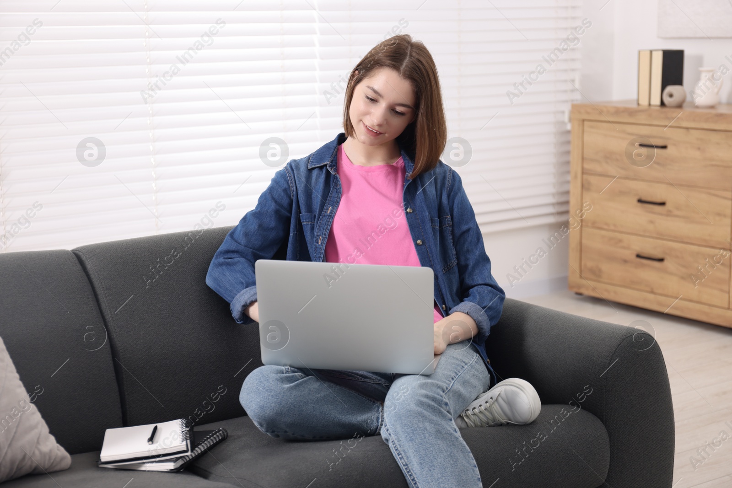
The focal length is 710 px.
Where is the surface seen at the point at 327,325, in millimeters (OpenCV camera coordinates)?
(-74, 159, 1386)

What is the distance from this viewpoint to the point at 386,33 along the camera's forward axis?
3.22 meters

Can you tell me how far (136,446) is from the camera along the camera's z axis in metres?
1.41

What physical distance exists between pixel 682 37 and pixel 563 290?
141 centimetres

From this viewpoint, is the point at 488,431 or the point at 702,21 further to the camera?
the point at 702,21

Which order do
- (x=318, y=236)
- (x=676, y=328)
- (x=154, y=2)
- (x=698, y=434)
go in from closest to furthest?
(x=318, y=236), (x=698, y=434), (x=154, y=2), (x=676, y=328)

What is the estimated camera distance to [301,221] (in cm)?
176

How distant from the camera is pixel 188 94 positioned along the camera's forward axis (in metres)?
2.83

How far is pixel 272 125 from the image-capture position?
3.02 m

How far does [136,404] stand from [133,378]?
6 centimetres

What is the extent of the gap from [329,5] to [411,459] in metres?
2.26

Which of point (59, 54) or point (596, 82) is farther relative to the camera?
point (596, 82)

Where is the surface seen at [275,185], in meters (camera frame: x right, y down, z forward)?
(-0.22, -0.14, 1.76)

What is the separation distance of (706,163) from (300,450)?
236 cm

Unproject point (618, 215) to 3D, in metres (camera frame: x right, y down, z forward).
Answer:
(1.20, -0.14, 3.40)

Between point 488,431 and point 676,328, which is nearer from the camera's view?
point 488,431

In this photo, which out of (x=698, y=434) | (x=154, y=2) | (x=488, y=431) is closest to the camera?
(x=488, y=431)

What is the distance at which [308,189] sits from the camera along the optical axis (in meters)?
1.76

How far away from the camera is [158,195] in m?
2.83

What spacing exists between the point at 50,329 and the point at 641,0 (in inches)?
132

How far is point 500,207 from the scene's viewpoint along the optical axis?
143 inches

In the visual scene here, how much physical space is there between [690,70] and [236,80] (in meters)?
2.19

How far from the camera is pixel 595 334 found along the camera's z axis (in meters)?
1.58
